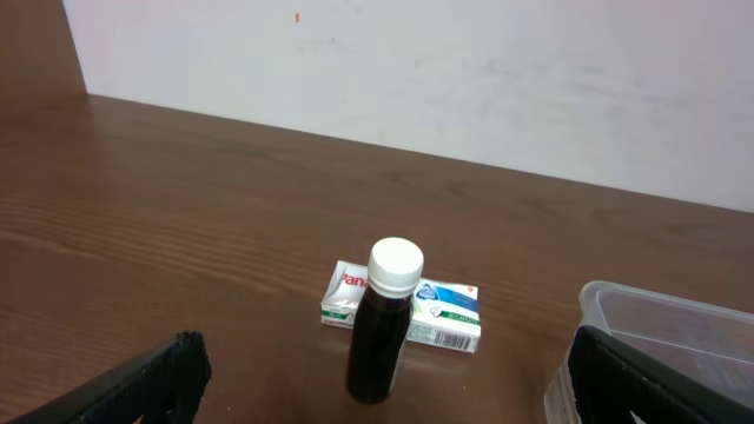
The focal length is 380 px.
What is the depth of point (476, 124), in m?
0.583
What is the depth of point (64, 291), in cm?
29.7
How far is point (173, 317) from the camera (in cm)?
29.0
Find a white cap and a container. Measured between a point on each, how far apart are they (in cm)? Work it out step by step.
White cap: at (396, 259), depth ≈ 20.9 cm
Container: at (695, 335), depth ≈ 24.4 cm
Gap across the image ≈ 20.2 cm
Depth gap = 24.4 - 20.9 = 3.5 cm
Straight-line distance = √(gap across the image² + depth gap²) = √(20.2² + 3.5²) = 20.5 cm
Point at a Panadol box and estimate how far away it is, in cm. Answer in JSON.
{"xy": [445, 325], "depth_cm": 28.1}
